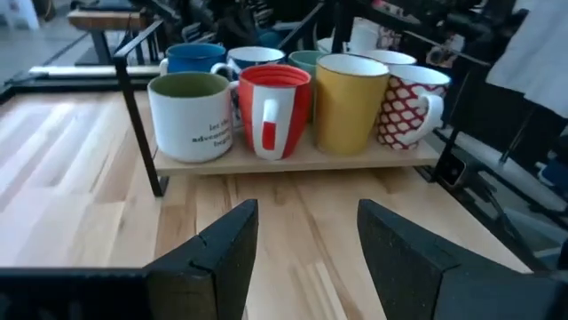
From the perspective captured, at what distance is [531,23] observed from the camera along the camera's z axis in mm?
1844

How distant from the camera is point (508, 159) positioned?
85.14 inches

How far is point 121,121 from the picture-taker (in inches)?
21.31

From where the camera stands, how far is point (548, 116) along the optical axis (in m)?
1.847

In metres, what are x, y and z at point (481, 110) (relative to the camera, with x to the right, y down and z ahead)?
(1.594, -0.422, 2.320)

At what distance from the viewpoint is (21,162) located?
1.374ft

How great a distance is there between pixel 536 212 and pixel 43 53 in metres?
5.009

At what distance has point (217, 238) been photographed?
0.072m

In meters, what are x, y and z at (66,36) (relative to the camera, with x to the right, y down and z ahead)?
(-3.202, -1.843, 4.144)

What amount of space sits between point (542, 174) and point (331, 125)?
2210 millimetres

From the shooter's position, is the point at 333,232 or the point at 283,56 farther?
the point at 283,56

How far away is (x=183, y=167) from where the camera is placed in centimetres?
36.3

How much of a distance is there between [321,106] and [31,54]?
14.563 feet

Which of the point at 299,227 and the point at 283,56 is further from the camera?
the point at 283,56

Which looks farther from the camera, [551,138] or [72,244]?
[551,138]

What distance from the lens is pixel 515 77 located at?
6.528 feet

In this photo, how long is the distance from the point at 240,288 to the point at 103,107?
0.641 metres

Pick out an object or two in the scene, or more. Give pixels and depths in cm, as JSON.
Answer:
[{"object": "low wooden shelf", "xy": [302, 160], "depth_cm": 39.4}]
